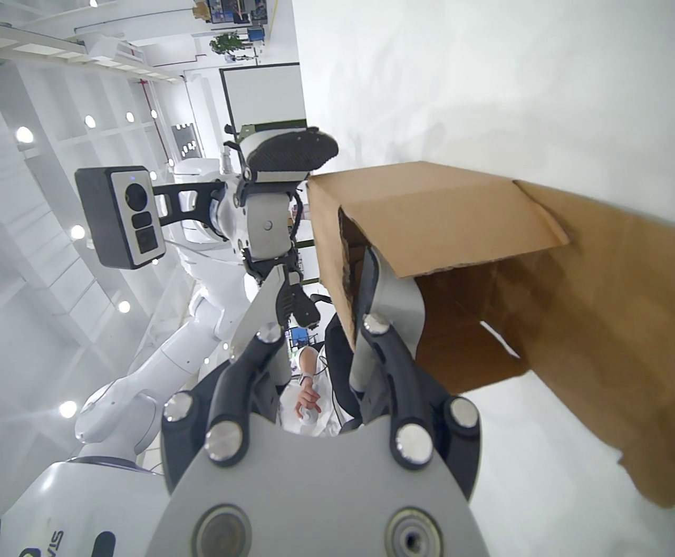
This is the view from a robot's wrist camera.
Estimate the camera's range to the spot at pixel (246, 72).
124 centimeters

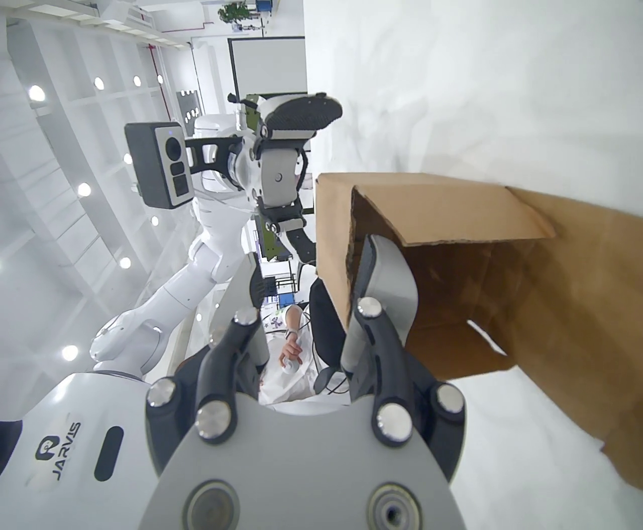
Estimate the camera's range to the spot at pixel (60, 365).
336 centimeters

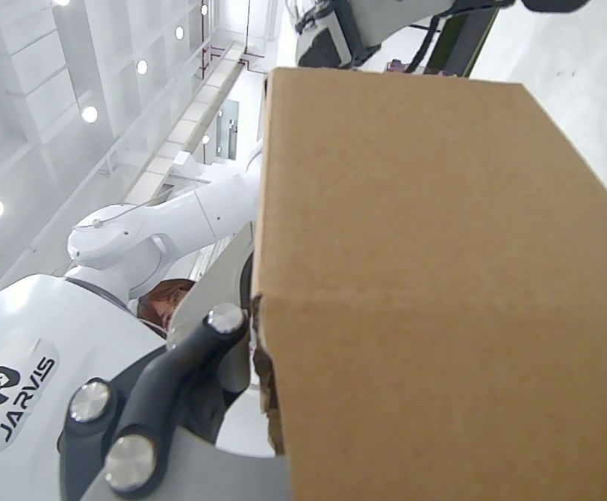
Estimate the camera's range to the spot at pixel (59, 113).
435 centimeters

